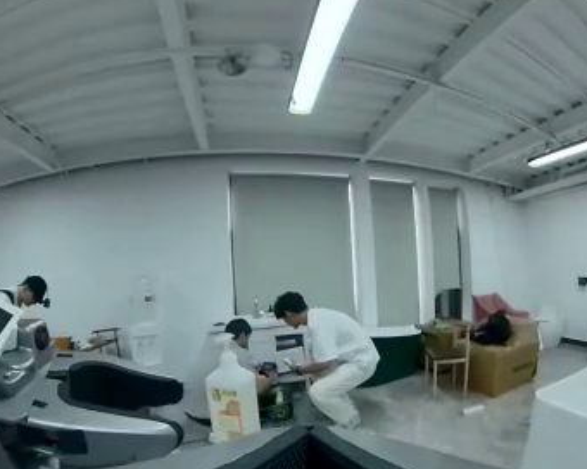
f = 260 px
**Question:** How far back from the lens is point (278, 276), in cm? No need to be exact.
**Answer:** 299

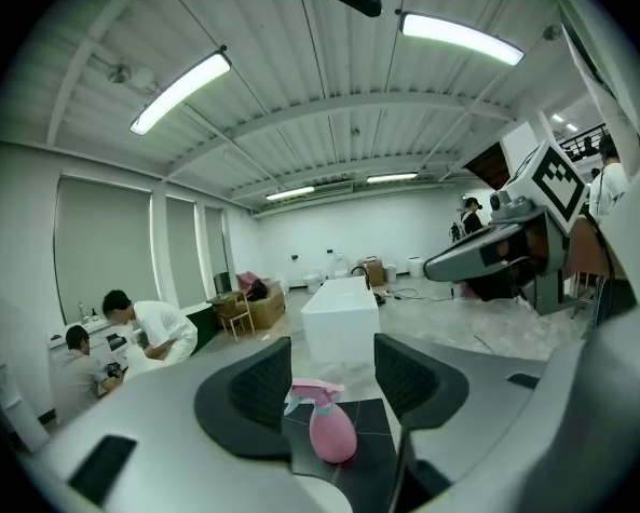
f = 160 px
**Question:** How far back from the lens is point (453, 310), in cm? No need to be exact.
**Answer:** 189

